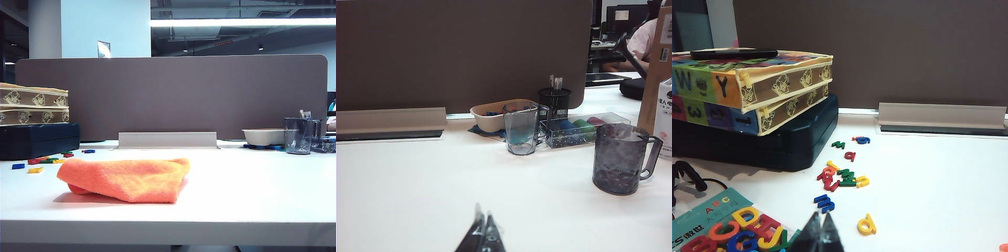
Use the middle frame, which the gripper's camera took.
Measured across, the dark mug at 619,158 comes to 10.9 cm.
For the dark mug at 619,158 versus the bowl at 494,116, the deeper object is the bowl.
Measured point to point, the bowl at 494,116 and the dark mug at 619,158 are 30.4 cm apart.
